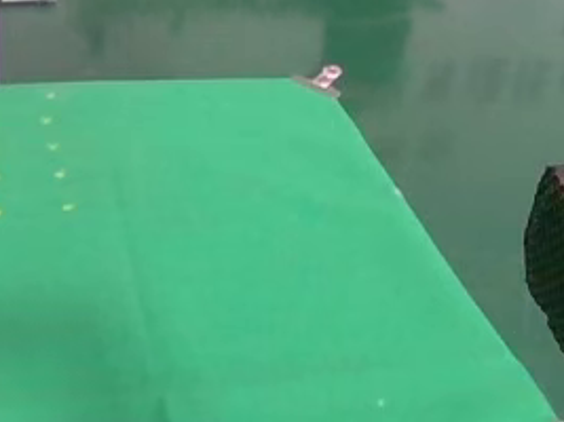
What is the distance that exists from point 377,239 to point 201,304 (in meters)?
0.205

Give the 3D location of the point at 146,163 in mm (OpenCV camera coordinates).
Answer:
(-158, -56, 1054)

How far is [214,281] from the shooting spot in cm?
90.6

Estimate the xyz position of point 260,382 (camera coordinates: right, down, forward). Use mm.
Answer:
(-21, 147, 810)

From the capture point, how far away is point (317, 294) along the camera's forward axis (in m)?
0.901

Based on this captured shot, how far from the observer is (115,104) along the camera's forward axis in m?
1.150

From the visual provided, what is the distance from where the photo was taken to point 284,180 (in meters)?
1.043

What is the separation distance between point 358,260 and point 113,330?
256 millimetres

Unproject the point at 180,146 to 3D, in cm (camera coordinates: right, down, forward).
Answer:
(-12.2, -7.7, 108.3)

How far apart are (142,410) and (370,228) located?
1.080 feet

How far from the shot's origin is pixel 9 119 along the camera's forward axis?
1116mm

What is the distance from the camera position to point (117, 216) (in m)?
0.976

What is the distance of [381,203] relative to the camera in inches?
40.14

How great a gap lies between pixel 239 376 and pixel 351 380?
96 mm

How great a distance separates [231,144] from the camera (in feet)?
3.588

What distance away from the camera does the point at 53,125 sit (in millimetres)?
1109
